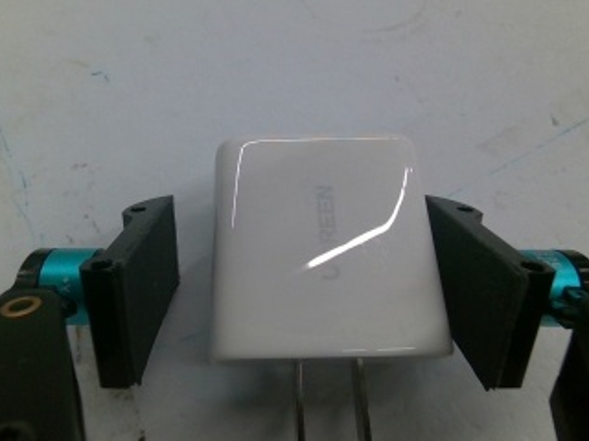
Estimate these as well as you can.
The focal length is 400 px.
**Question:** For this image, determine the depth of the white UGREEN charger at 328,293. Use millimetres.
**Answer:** It's about 71 millimetres away.

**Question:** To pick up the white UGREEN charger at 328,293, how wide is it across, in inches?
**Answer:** 1.6 inches, roughly.

